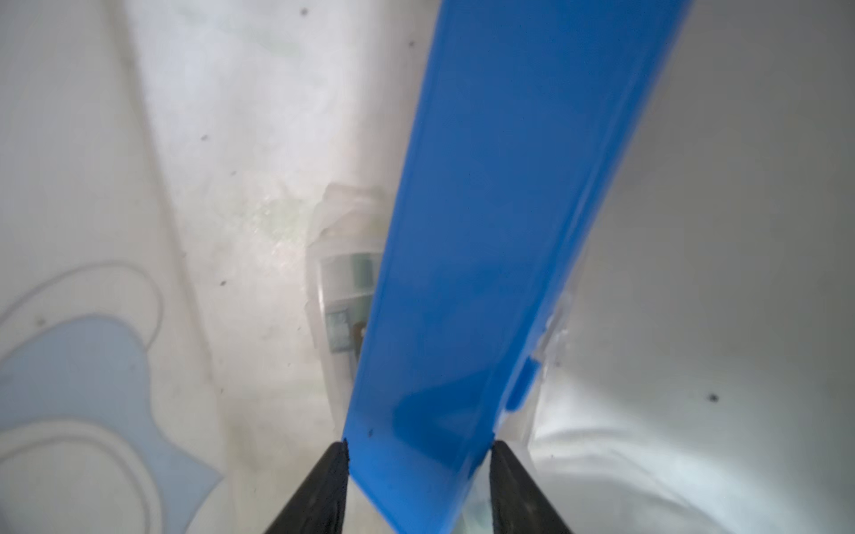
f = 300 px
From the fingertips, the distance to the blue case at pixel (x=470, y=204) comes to 72 mm.
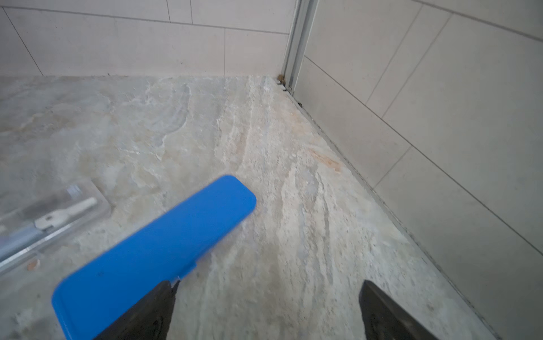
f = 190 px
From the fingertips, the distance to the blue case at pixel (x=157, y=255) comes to 100 mm.
